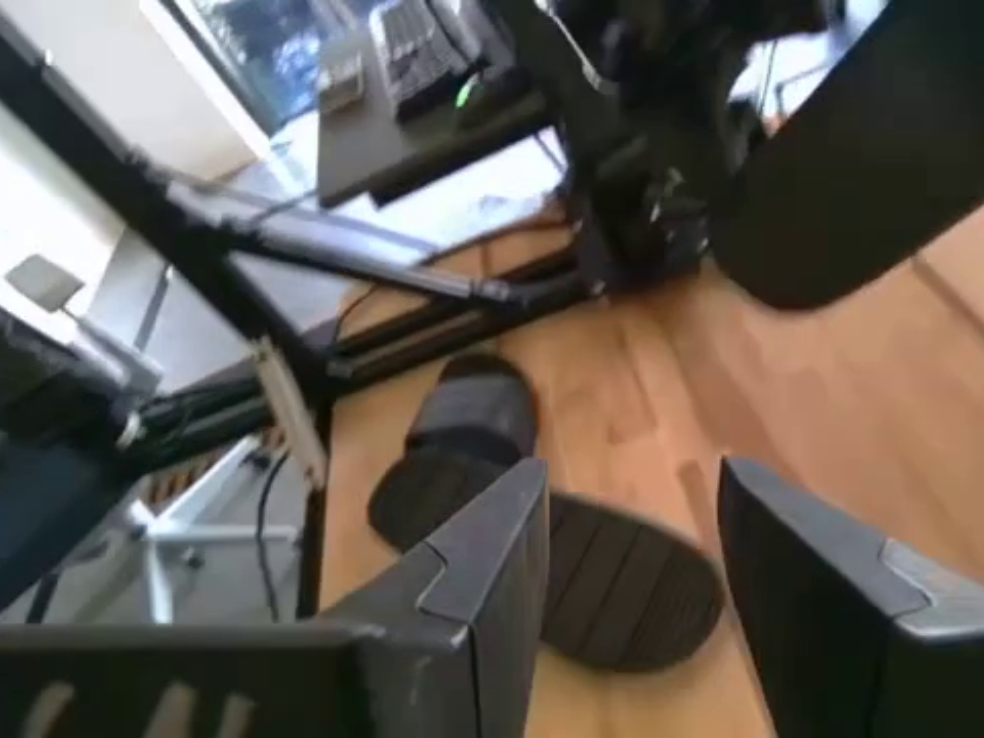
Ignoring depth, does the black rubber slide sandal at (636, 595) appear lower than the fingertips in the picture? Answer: yes
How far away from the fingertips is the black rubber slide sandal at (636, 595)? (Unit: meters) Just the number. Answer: 0.328
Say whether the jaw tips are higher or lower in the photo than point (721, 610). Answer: higher
